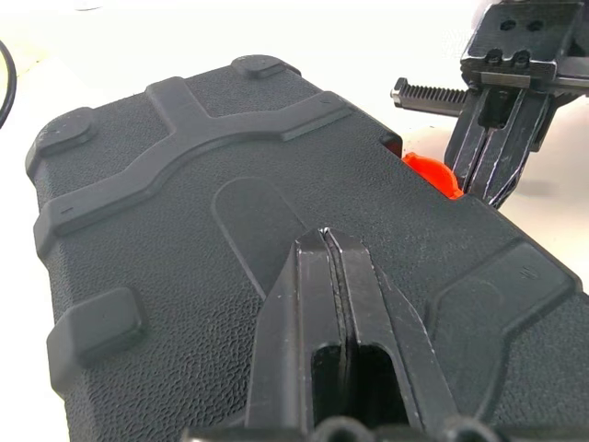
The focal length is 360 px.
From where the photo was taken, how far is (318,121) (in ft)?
0.51

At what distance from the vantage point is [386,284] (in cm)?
7.1

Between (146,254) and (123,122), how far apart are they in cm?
8.0

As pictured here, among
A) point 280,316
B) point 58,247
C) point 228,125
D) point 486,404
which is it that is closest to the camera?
point 280,316

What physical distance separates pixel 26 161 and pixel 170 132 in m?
0.07

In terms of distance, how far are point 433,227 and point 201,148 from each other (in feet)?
0.31

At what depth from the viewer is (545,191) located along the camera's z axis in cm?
18.3

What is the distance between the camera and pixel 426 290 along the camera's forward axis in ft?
0.35

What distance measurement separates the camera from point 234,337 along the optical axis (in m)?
0.10

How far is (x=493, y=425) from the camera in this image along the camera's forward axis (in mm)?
86

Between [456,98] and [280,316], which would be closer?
[280,316]

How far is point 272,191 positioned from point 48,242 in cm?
8.1

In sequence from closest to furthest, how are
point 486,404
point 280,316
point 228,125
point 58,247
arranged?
point 280,316, point 486,404, point 58,247, point 228,125

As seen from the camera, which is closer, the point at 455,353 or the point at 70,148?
the point at 455,353

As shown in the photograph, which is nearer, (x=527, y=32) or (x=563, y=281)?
(x=563, y=281)

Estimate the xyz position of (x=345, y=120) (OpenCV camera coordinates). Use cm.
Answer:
(2.3, -4.4, 15.7)

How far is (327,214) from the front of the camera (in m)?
0.13

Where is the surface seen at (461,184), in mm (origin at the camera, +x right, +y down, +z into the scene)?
(69, -16, 149)

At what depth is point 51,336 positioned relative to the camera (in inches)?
4.19

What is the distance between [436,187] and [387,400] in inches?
3.75

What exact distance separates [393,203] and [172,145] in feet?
0.30

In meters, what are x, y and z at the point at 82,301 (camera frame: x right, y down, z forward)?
(-0.063, 0.024, 0.109)

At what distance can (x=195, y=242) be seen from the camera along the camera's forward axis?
0.12 m
